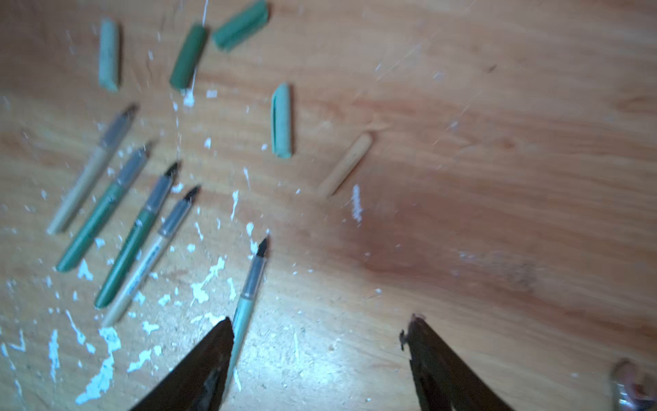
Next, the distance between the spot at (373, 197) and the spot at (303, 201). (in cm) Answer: 5.8 cm
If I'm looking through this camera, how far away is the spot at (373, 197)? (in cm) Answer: 19.1 cm
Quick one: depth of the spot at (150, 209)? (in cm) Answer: 19.0 cm
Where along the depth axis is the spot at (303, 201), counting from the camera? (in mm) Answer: 194 mm
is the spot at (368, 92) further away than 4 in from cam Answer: yes
